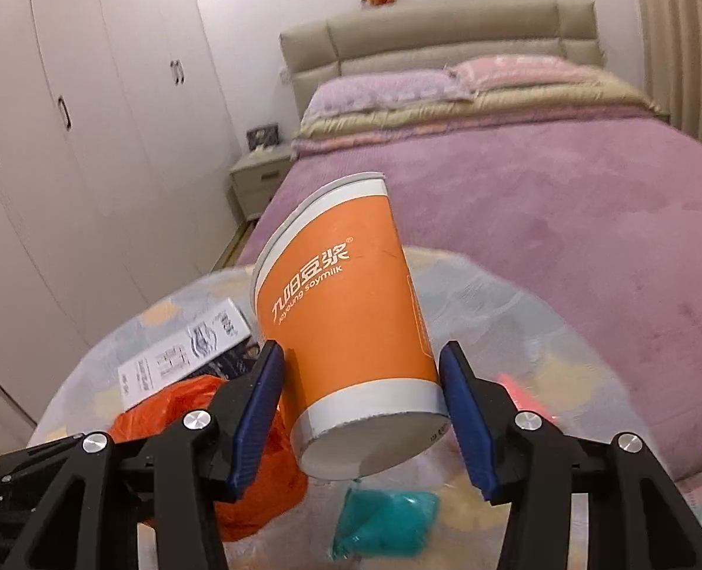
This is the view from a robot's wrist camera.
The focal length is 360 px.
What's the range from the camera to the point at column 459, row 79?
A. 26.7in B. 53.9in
B
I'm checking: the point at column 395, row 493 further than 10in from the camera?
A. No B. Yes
A
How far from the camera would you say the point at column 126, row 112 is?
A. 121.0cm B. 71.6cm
A
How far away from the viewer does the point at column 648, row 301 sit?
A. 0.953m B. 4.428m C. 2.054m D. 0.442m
D
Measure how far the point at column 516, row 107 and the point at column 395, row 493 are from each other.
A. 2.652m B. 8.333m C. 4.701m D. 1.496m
D
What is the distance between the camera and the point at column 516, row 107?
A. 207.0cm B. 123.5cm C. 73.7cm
B
